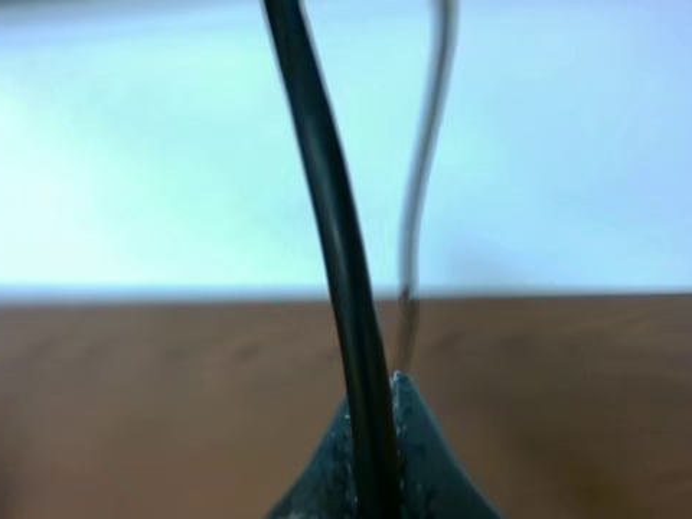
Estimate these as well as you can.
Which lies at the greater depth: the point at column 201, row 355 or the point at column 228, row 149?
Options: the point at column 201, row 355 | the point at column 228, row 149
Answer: the point at column 201, row 355
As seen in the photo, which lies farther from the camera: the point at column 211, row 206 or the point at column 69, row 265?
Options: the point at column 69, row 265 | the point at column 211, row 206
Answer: the point at column 69, row 265
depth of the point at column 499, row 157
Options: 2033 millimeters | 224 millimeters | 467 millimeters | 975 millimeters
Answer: 467 millimeters
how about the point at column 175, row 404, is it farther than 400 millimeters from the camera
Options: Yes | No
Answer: Yes
